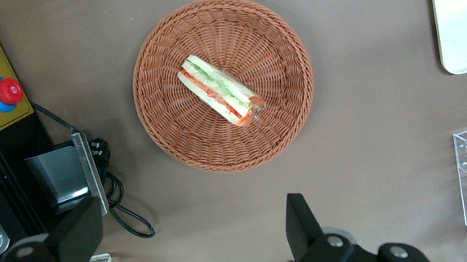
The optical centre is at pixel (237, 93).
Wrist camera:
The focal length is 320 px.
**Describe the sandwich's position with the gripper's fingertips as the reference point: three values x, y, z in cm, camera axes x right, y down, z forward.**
(-1.3, -5.4, 30.8)

